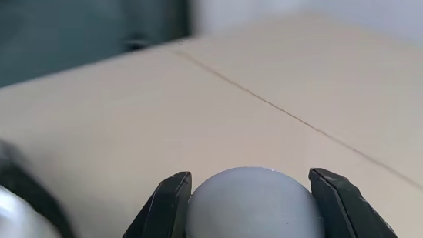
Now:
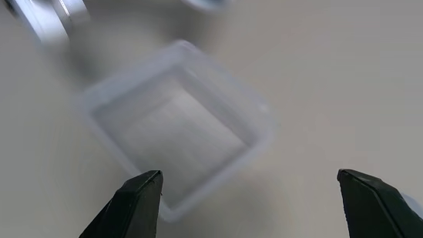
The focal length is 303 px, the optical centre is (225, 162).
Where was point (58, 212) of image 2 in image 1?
out of view
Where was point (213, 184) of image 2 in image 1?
out of view
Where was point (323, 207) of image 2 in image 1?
out of view
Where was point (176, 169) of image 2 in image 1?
out of view
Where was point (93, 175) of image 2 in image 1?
out of view
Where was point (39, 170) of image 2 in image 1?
out of view
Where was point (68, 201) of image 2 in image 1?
out of view
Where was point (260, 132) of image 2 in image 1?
out of view
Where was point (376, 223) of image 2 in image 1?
on the gripper
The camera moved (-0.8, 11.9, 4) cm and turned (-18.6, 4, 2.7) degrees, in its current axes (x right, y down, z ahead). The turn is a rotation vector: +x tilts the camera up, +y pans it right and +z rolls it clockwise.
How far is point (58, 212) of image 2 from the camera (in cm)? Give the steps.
Match in image 1: out of view, so can't triangulate
Depth ≈ 21.7 cm
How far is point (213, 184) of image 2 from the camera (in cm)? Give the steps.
Match in image 1: out of view, so can't triangulate
Depth ≈ 23.3 cm
